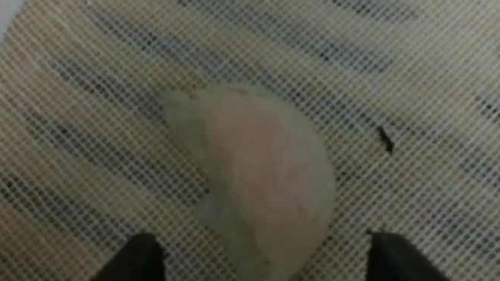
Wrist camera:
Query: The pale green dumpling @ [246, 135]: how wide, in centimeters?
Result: around 2.8 cm
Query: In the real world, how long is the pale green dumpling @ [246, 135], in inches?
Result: around 1.6 in
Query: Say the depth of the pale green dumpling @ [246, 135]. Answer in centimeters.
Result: around 14.0 cm
